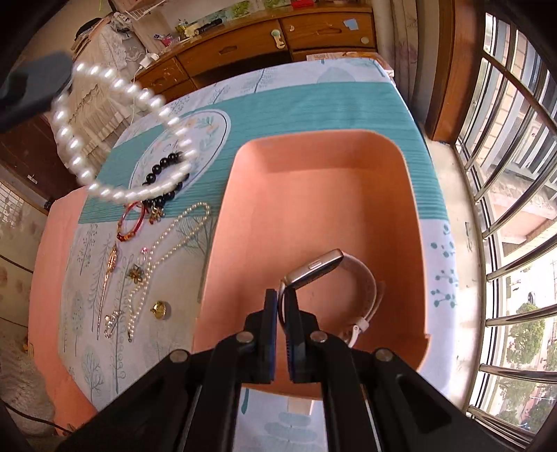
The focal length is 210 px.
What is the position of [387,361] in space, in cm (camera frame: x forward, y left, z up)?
(6.0, -3.9, -4.4)

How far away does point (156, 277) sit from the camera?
0.199m

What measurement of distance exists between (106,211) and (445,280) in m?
0.480

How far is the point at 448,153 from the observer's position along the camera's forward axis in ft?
1.699

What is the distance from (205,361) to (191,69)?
1.111 metres

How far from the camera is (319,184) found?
181 millimetres

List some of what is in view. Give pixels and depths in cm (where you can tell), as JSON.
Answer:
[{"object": "watch", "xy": [334, 278], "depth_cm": 14.9}, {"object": "pink tray", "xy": [313, 167], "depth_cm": 18.5}, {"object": "pearl bracelet", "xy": [104, 139]}]

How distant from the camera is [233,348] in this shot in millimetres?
72

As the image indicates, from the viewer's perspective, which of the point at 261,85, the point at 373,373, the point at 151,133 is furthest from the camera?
the point at 151,133

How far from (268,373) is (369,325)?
0.091 metres

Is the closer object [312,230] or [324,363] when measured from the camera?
[324,363]

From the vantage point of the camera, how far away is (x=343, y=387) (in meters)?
0.051

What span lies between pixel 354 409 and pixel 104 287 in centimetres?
32.5

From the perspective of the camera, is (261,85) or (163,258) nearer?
(163,258)

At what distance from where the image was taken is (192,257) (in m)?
0.194

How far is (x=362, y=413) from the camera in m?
0.040

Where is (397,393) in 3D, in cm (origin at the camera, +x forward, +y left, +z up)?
(4.5, -3.6, -4.7)

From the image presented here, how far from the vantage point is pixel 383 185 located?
157 millimetres
